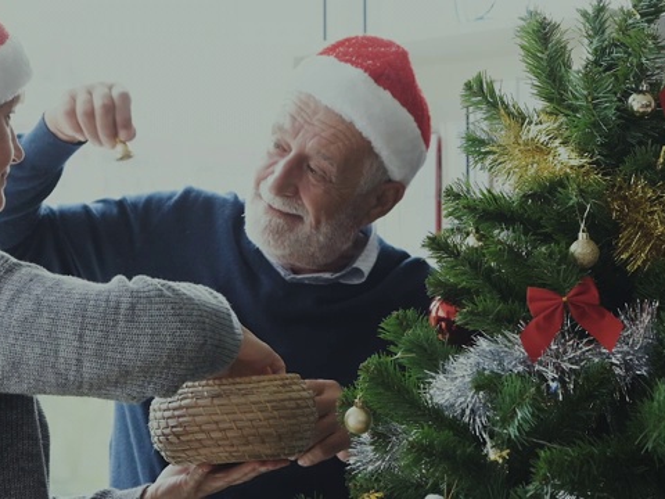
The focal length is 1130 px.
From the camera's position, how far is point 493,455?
985 millimetres

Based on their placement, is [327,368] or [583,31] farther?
[327,368]

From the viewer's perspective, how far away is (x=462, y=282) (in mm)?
1112

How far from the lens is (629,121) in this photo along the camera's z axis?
1126 mm

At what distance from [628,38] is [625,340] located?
0.99ft

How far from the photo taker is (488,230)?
3.65ft

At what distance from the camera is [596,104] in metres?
1.11

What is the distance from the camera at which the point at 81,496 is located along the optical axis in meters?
1.28

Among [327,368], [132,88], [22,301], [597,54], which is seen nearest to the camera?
[22,301]

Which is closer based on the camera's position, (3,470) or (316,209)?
(3,470)

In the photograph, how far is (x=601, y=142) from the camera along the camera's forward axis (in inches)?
44.2

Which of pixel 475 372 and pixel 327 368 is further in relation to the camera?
pixel 327 368

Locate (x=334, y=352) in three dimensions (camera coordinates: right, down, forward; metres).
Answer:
(0.00, 0.16, 1.70)

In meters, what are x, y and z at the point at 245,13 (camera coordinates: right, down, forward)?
(-0.17, -0.47, 2.26)

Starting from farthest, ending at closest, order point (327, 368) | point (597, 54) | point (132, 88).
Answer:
point (132, 88)
point (327, 368)
point (597, 54)

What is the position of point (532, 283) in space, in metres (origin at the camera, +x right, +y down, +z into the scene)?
(0.19, 0.03, 1.07)

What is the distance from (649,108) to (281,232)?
716 millimetres

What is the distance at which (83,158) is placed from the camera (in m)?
2.13

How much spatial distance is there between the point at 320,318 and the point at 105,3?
0.75 meters

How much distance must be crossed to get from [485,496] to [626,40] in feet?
1.52

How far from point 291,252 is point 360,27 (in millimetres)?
988

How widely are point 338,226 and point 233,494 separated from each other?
43 centimetres

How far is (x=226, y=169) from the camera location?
7.47ft
